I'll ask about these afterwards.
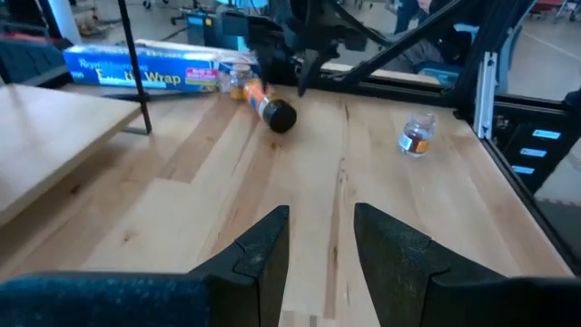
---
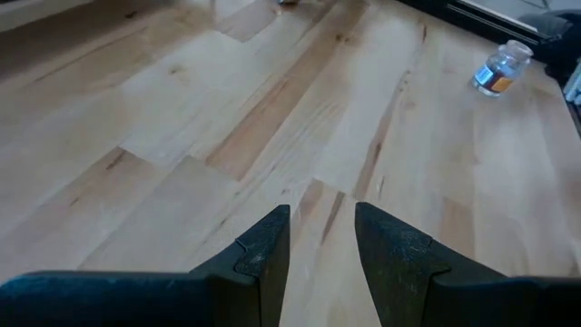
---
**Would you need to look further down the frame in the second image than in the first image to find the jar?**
No

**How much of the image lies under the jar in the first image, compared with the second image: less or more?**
Less

